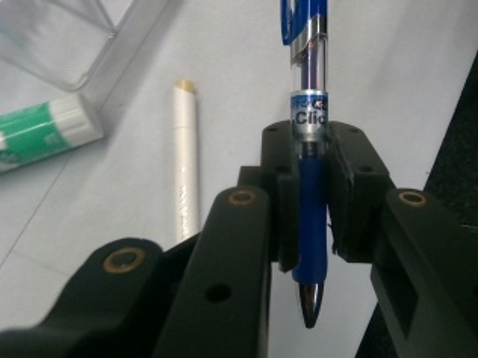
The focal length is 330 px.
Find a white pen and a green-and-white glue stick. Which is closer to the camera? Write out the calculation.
White pen: pixel (186, 159), depth: about 18.2 cm
Green-and-white glue stick: pixel (32, 136), depth: about 15.6 cm
Depths: 15.6 < 18.2
Closer: green-and-white glue stick
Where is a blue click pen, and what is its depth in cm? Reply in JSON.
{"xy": [310, 151], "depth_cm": 9.8}
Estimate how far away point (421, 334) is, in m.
0.063
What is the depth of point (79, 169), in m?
0.179
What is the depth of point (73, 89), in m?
0.182
